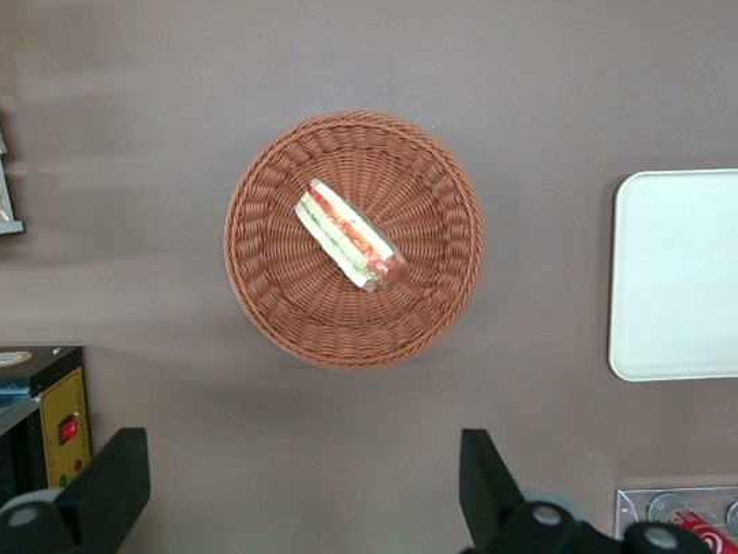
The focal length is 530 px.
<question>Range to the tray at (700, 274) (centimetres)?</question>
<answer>66.4 cm</answer>
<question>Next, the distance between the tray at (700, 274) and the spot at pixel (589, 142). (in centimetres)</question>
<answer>21.5 cm</answer>
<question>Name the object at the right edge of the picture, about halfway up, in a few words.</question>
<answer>a white rectangular tray</answer>
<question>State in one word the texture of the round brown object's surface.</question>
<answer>woven</answer>
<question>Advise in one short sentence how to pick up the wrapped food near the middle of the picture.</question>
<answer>Grip it gently around its middle so the soft food isn't squashed.</answer>
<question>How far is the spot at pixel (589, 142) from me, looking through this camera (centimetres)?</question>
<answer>63.1 cm</answer>
